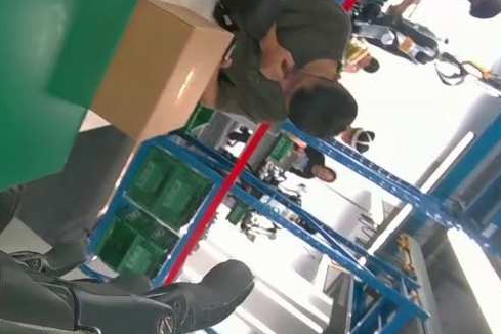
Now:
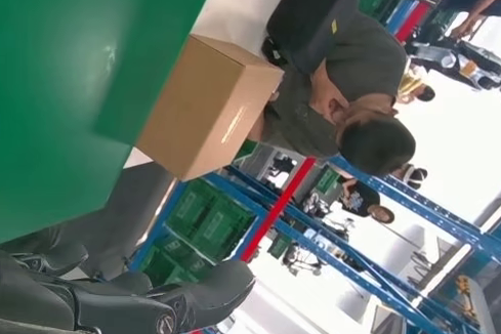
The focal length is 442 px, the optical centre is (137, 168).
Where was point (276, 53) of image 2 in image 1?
[227, 19]
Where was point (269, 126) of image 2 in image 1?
[224, 93]
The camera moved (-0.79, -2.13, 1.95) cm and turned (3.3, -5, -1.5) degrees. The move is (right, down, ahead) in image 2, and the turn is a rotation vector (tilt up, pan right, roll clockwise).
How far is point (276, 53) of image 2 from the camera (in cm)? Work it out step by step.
Same point in image 1: (227, 19)
Lens distortion: small
Without the rotation = (227, 19) rotated by (-3.3, 5, 1.5) degrees = (270, 47)
Parallax in x = 270 - 276 = -6 px, too small to triangulate
Estimated depth ≈ 97.8 cm
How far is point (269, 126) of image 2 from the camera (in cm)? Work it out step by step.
Same point in image 1: (224, 93)
Lens distortion: small
Without the rotation = (224, 93) rotated by (-3.3, 5, 1.5) degrees = (266, 120)
Parallax in y = 120 - 126 = -6 px, too small to triangulate
Estimated depth ≈ 156.8 cm
